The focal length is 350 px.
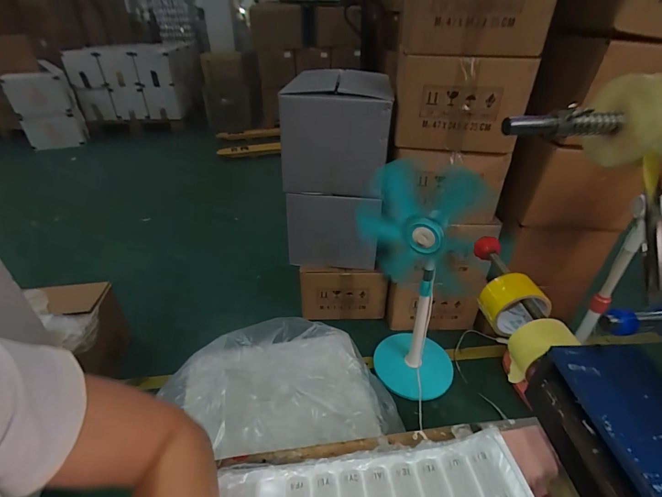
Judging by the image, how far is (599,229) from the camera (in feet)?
3.646

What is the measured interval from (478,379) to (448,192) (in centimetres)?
65.7

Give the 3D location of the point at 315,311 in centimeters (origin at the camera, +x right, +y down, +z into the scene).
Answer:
(-6.5, 26.2, 145.4)

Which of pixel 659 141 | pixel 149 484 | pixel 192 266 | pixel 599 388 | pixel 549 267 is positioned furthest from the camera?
pixel 192 266

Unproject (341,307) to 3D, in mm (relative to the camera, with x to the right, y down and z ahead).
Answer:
(46, 245, 1445)

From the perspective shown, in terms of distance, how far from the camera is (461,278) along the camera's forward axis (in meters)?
1.245

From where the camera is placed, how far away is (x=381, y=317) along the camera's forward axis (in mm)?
1439

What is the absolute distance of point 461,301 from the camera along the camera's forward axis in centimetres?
131.0

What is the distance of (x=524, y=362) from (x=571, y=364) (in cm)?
11.1

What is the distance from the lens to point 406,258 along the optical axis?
3.119ft

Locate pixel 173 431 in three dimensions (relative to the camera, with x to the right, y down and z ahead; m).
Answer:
(-0.127, 0.148, 0.281)

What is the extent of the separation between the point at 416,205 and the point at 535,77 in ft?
1.581

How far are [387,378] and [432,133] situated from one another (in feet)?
2.677

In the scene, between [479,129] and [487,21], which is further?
[479,129]

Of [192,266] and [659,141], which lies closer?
[659,141]

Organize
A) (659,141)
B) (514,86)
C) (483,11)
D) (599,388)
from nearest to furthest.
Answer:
1. (659,141)
2. (599,388)
3. (483,11)
4. (514,86)

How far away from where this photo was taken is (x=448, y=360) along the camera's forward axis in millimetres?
1267

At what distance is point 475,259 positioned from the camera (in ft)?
3.899

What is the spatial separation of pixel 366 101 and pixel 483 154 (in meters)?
0.381

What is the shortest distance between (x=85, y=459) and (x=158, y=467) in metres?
0.048

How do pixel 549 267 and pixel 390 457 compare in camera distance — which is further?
pixel 549 267

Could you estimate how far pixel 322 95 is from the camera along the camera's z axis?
1.039 meters

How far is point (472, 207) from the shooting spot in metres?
1.118
